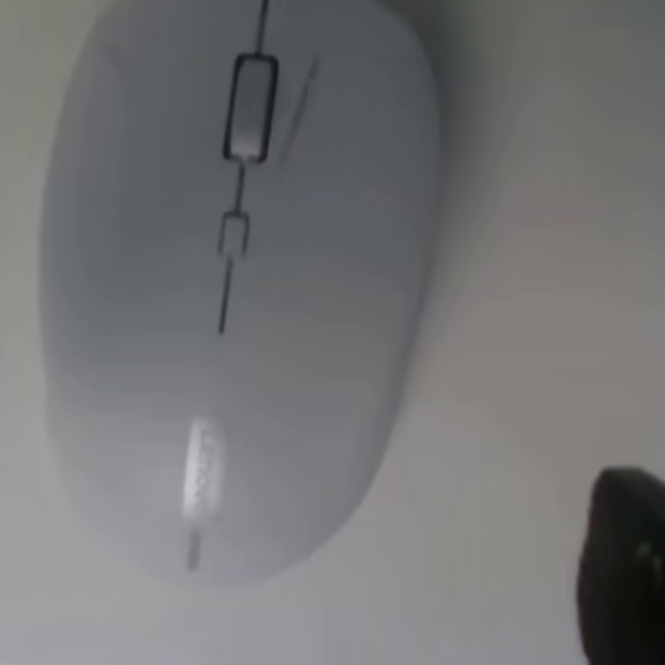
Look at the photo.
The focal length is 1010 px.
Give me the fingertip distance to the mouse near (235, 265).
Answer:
4.1 cm
